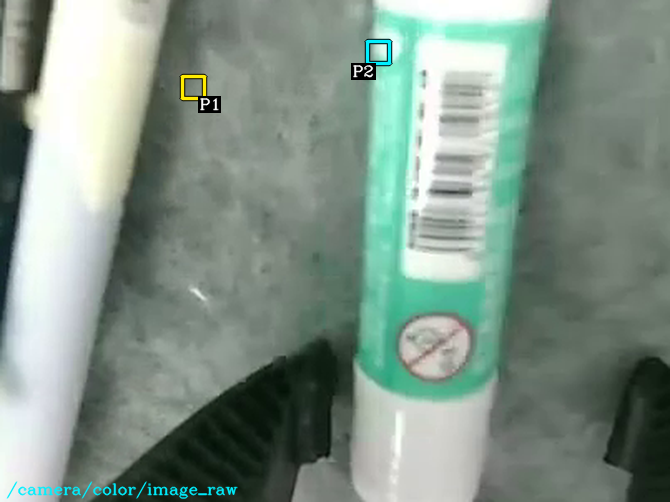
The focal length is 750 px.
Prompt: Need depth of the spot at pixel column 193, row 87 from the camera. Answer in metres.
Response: 0.10 m

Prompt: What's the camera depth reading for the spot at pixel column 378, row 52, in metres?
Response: 0.09 m

